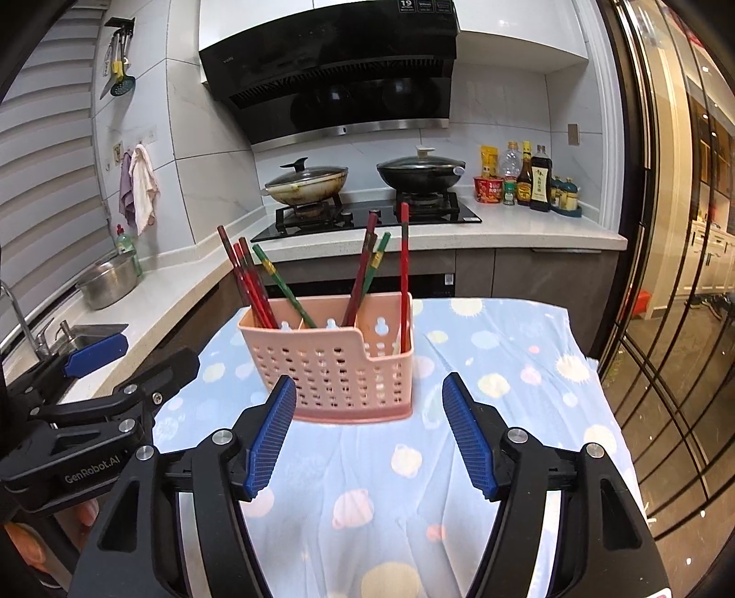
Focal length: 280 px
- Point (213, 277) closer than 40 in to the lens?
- Yes.
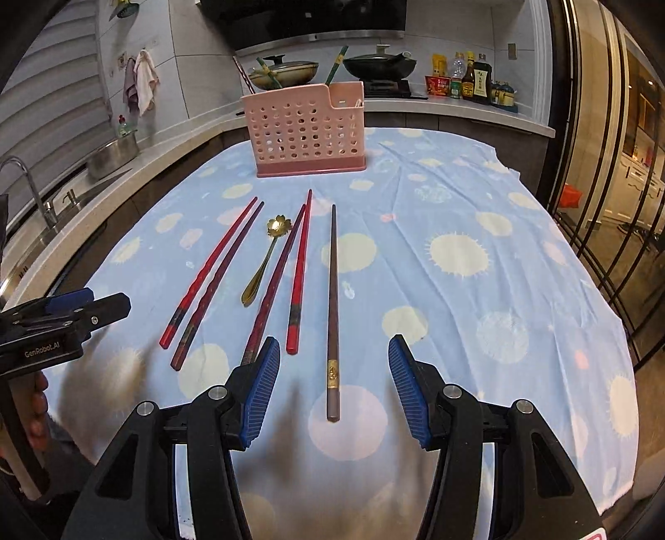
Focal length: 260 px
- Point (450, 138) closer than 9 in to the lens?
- No.
